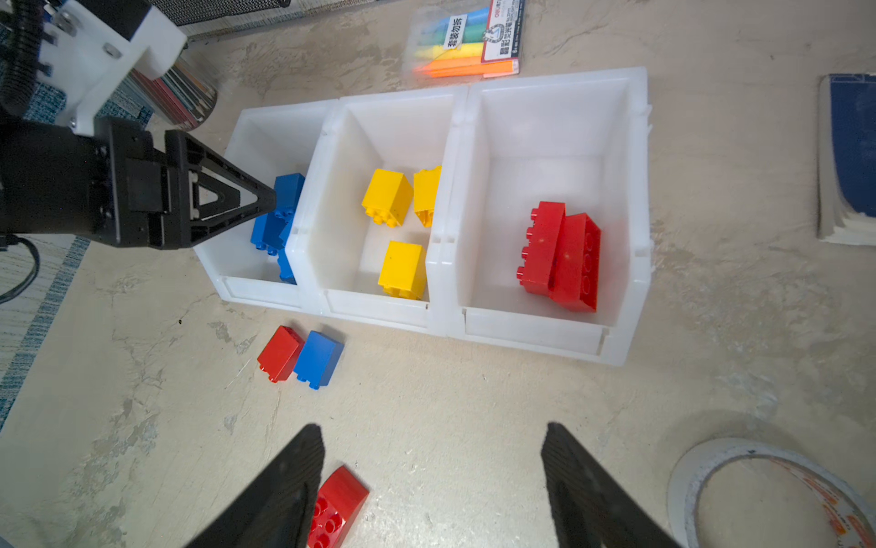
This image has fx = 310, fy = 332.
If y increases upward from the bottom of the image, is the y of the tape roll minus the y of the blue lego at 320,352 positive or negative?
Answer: negative
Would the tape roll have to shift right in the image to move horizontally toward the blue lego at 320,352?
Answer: no
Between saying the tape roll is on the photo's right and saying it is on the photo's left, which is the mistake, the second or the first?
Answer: the second
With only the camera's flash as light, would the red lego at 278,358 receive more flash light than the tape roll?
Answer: no
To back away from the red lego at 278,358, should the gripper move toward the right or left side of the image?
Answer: right
